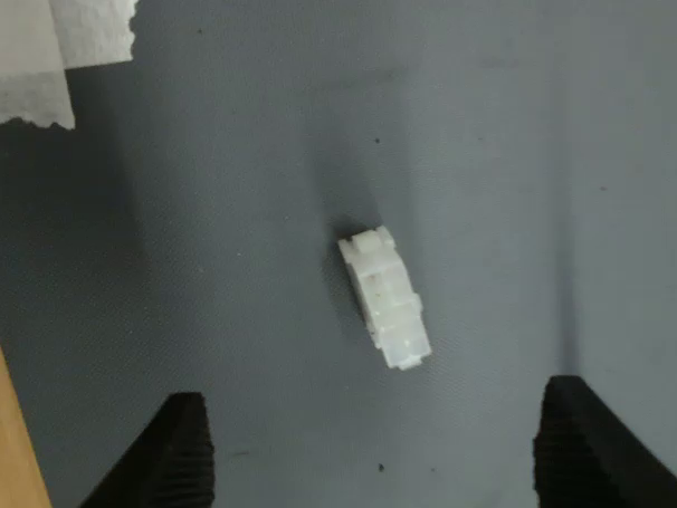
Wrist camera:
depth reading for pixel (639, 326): 17.1 cm.
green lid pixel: Not found.
